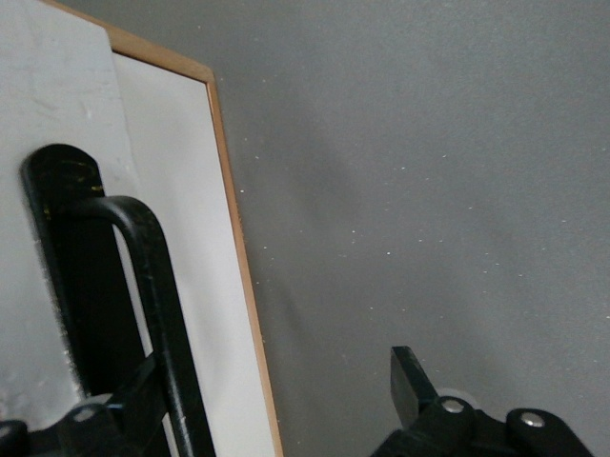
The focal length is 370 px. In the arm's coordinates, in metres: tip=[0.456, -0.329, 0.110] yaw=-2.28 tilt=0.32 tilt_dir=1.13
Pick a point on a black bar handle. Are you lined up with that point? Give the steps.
Black bar handle: at (157, 276)
Where the gripper would land: (343, 287)
Error right in the image ≈ -0.026 m
Error up in the image ≈ 0.056 m
Image right, in the arm's axes = (cos(yaw), sin(yaw)) = (cos(-2.28), sin(-2.28)) = (-0.651, -0.759)
Image up, in the arm's axes = (-sin(yaw), cos(yaw)) = (0.759, -0.651)
Move = error right × image right + error up × image up = -0.026 × (-0.651, -0.759) + 0.056 × (0.759, -0.651) = (0.059, -0.017) m
New position = tip + move = (0.456, -0.329) + (0.059, -0.017) = (0.515, -0.346) m
Distance to move = √(0.059² + (-0.017)²) = 0.061 m
Lined up (within 0.02 m)? 0.061 ≥ 0.02, so no
